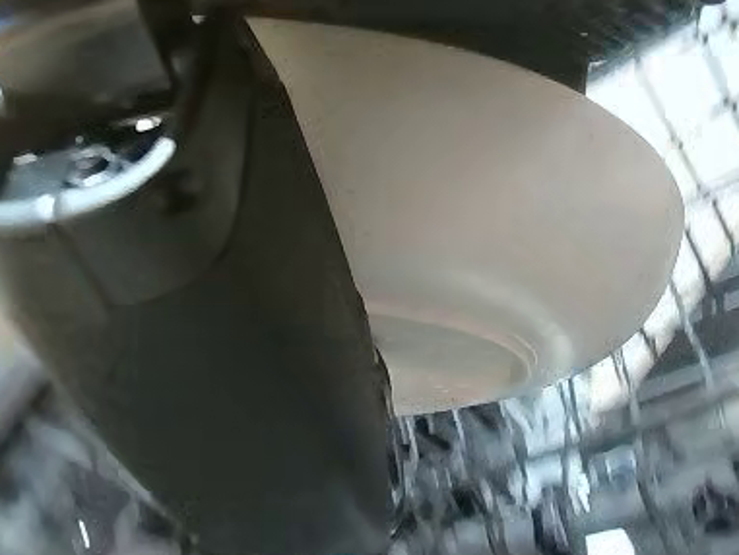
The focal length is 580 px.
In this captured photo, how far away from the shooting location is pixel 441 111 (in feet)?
0.25

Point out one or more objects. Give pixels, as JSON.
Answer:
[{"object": "cream round ceramic plate", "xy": [522, 255]}]

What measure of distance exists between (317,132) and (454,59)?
0.02 meters

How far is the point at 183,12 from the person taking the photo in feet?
0.17

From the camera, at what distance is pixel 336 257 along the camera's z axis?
0.07 metres

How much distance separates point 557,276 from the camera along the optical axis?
9.5 cm

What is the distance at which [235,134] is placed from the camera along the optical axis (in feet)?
0.17

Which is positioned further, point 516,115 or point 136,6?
point 516,115

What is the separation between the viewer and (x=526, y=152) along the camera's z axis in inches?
3.20

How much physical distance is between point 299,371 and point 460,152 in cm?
3.8

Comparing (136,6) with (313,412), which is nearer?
(136,6)

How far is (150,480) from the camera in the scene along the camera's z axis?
0.07 metres

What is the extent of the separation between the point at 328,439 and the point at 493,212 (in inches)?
1.61

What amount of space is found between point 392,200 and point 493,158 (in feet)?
0.05

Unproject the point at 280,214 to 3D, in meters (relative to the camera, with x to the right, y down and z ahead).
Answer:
(-0.009, -0.006, 0.057)

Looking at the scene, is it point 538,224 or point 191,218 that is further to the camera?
point 538,224

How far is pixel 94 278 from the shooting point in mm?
51

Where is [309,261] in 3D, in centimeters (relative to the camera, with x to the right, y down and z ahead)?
(-0.6, -0.2, 6.1)
